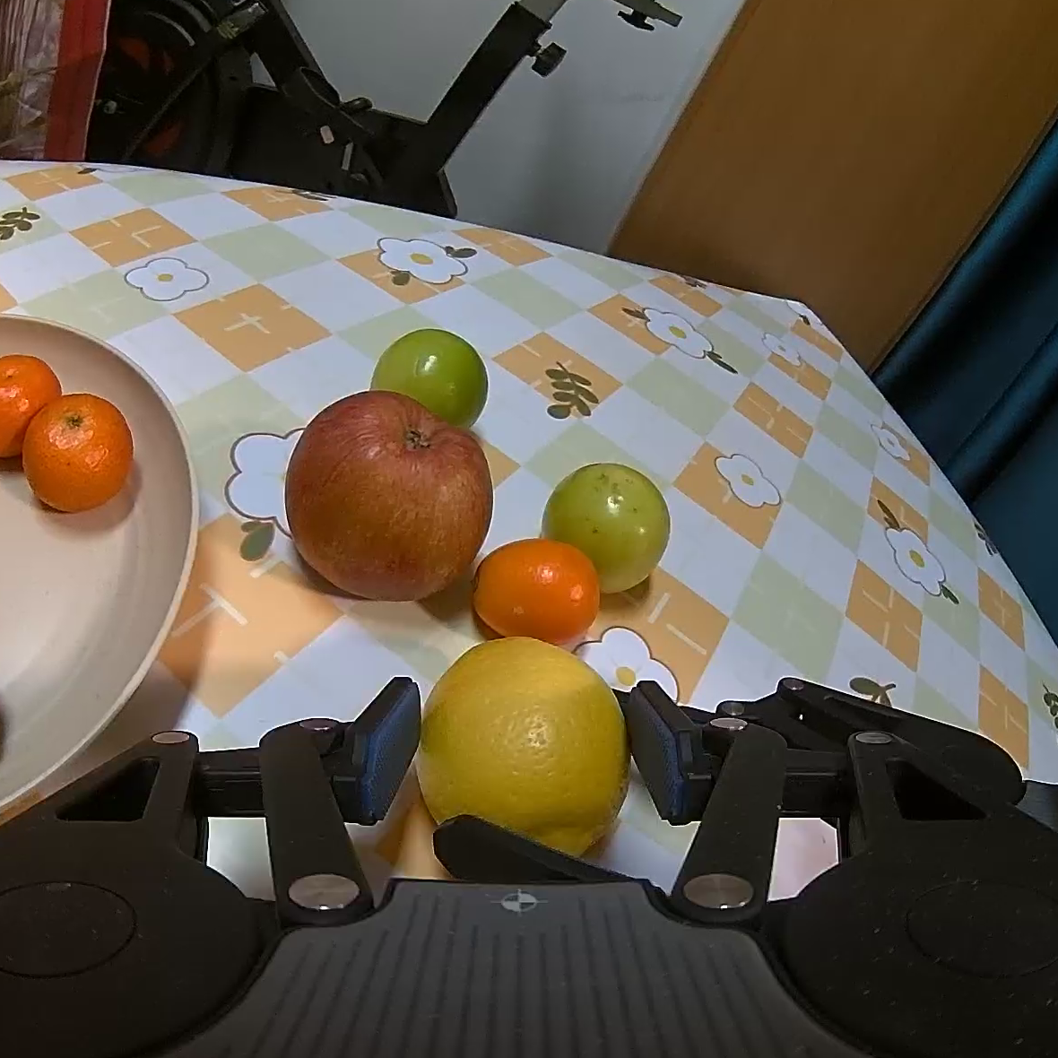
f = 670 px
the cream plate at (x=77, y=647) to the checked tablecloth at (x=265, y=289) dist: 0.212 m
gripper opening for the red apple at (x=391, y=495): 0.063 m
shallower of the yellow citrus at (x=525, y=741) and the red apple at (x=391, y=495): the yellow citrus
